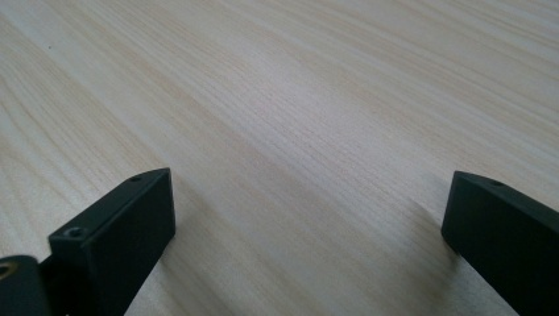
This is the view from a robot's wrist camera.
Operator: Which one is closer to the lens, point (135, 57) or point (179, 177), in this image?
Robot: point (179, 177)
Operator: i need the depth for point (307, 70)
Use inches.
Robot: 5.2
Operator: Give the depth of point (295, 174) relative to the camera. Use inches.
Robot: 4.3
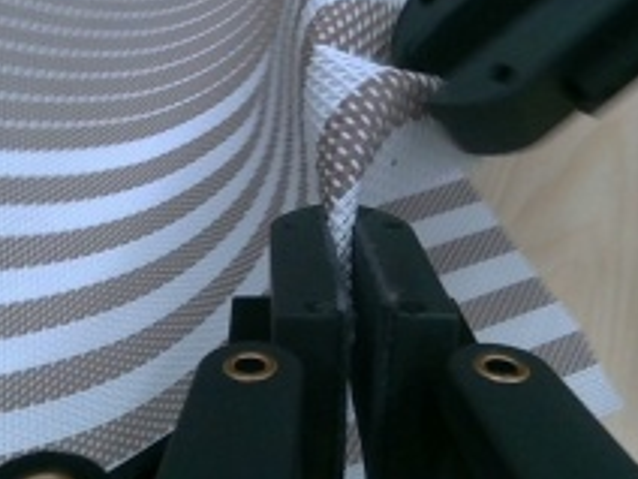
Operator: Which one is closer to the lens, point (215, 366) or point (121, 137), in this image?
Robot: point (215, 366)
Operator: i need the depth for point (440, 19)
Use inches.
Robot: 4.3
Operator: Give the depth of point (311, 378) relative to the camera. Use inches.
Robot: 3.2
